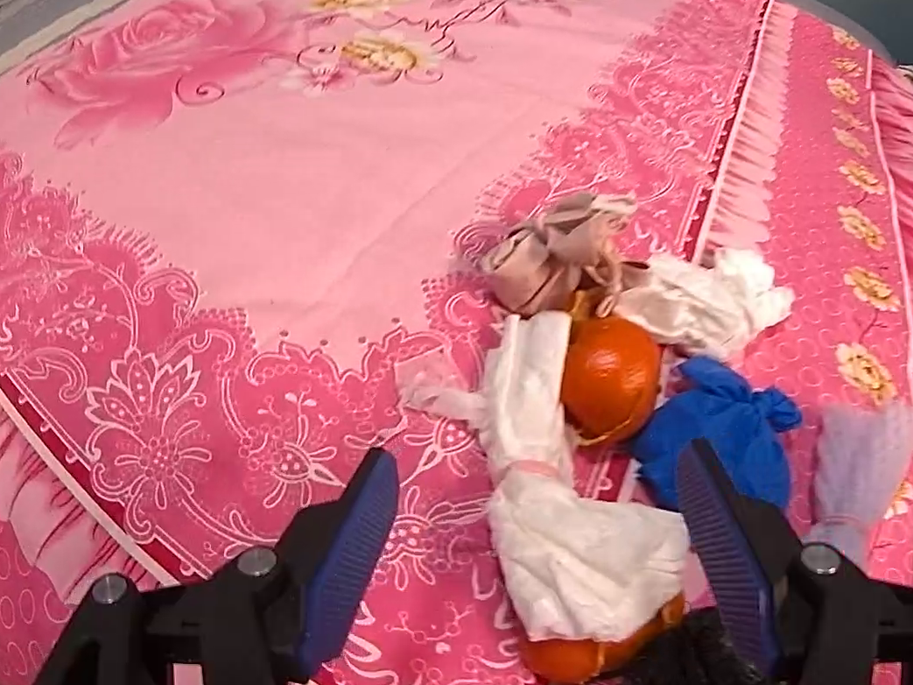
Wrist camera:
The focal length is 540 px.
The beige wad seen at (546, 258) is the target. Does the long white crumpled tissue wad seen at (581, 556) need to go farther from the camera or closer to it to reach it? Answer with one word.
Farther
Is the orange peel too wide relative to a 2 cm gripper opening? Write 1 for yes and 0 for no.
1
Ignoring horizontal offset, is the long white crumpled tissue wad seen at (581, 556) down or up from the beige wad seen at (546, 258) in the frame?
Down
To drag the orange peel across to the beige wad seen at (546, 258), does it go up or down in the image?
Up
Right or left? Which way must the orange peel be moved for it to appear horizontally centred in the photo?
Left
